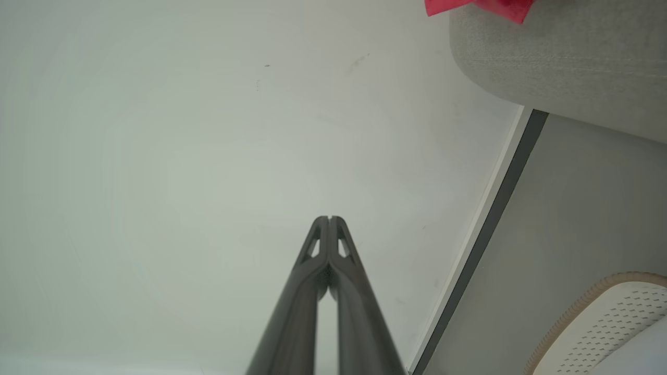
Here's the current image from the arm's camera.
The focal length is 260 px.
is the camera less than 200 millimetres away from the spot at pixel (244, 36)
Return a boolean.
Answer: false
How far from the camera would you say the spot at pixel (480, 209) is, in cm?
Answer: 64.0 centimetres
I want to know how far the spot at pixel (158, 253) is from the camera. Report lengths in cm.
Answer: 65.9 centimetres
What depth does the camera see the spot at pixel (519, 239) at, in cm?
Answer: 59.3 centimetres
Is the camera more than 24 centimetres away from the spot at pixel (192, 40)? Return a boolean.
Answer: true
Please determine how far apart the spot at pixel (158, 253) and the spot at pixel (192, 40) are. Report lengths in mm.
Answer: 514 millimetres
